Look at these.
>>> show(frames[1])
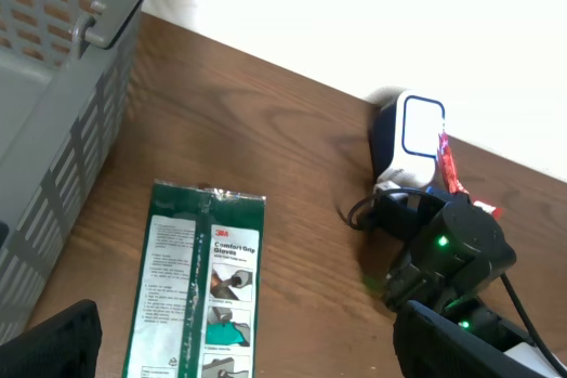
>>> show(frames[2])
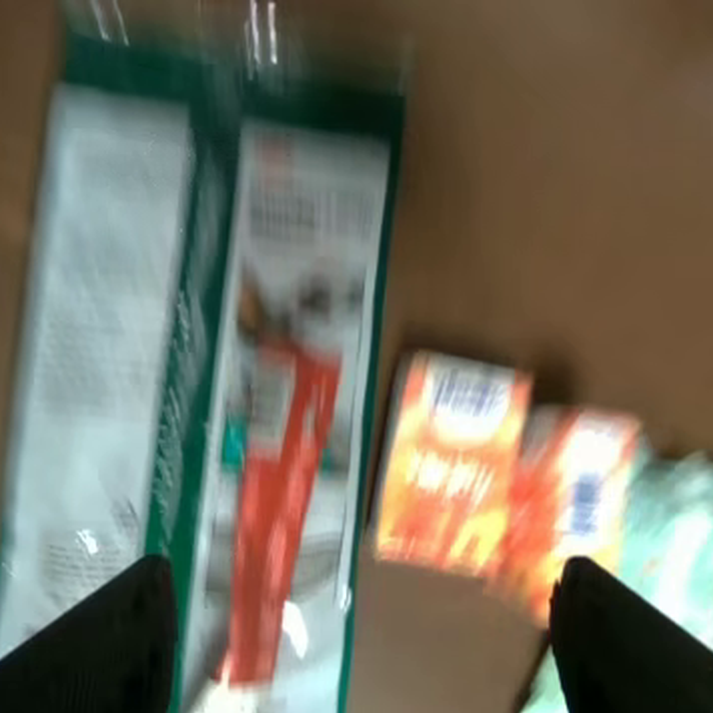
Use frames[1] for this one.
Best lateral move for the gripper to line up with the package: left.
